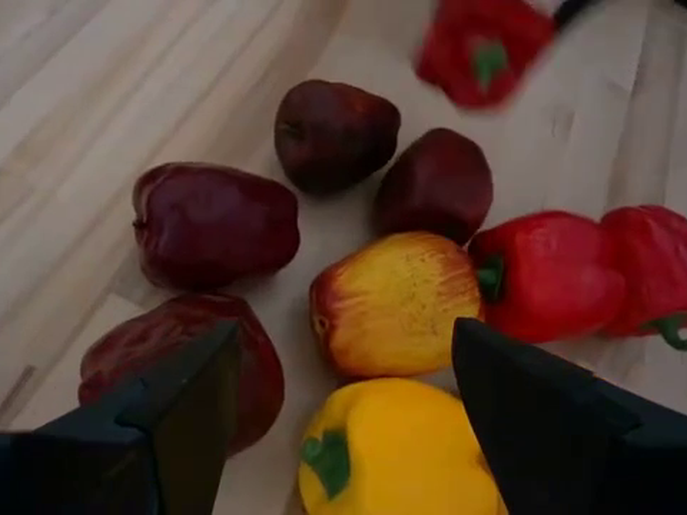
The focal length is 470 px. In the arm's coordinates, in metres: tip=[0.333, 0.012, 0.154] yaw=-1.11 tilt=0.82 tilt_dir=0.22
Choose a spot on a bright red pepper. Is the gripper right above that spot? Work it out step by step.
Bright red pepper: at (515, 30)
Going straight down, the gripper lands at: (278, 404)
Error right in the image ≈ 0.083 m
Error up in the image ≈ 0.147 m
Image right, in the arm's axes = (cos(yaw), sin(yaw)) = (cos(-1.11), sin(-1.11)) = (0.445, -0.896)
Image up, in the arm's axes = (-sin(yaw), cos(yaw)) = (0.896, 0.445)
Move = error right * image right + error up * image up = 0.083 * (0.445, -0.896) + 0.147 * (0.896, 0.445) = (0.169, -0.009) m
New position = tip + move = (0.333, 0.012) + (0.169, -0.009) = (0.502, 0.003) m
Distance to move = sqrt(0.169^2 + (-0.009)^2) = 0.169 m
Lined up (within 0.02 m)? 0.169 >= 0.02, so no
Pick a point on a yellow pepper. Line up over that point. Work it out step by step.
Yellow pepper: at (391, 455)
Going straight down, the gripper lands at: (278, 404)
Error right in the image ≈ 0.045 m
Error up in the image ≈ -0.020 m
Image right, in the arm's axes = (cos(yaw), sin(yaw)) = (cos(-1.11), sin(-1.11)) = (0.445, -0.896)
Image up, in the arm's axes = (-sin(yaw), cos(yaw)) = (0.896, 0.445)
Move = error right * image right + error up * image up = 0.045 * (0.445, -0.896) + (-0.020) * (0.896, 0.445) = (0.002, -0.049) m
New position = tip + move = (0.333, 0.012) + (0.002, -0.049) = (0.335, -0.037) m
Distance to move = sqrt(0.002^2 + (-0.049)^2) = 0.049 m
Lined up already (within 0.02 m)? 0.049 >= 0.02, so no
